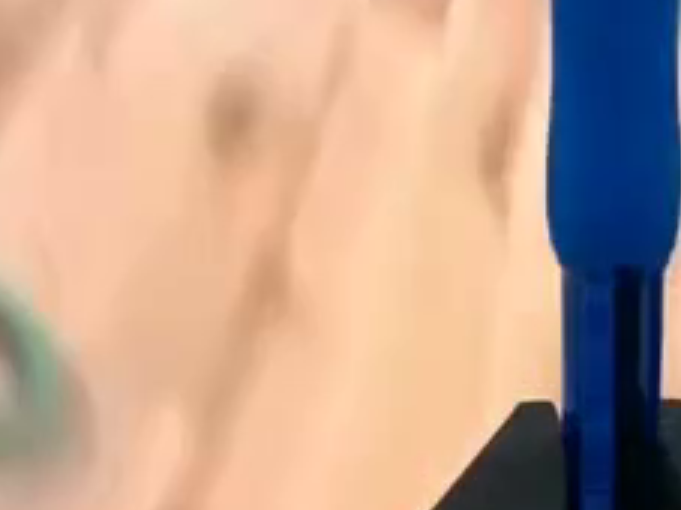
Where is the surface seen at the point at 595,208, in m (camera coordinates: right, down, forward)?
(0.023, -0.004, 0.085)

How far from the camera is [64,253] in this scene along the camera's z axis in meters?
0.307

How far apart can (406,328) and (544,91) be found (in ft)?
0.552

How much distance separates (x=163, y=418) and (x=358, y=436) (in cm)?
6.4

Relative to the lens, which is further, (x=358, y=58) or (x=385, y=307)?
(x=358, y=58)

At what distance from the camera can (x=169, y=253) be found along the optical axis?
12.71 inches

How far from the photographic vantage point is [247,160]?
0.356m

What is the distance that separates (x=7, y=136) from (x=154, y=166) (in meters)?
0.044

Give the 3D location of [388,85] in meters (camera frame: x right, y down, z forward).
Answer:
(0.021, -0.070, 0.408)

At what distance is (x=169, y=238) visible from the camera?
0.326 meters

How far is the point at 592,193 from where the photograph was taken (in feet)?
0.278

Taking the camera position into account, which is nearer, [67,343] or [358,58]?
[67,343]

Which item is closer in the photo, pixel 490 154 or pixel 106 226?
pixel 106 226

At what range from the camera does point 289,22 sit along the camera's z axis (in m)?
0.399

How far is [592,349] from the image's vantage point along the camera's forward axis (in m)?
0.088

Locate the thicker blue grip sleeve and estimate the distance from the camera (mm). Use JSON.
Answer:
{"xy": [601, 37], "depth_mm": 82}

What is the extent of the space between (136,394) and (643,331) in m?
0.228

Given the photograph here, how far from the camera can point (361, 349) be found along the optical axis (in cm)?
33.9
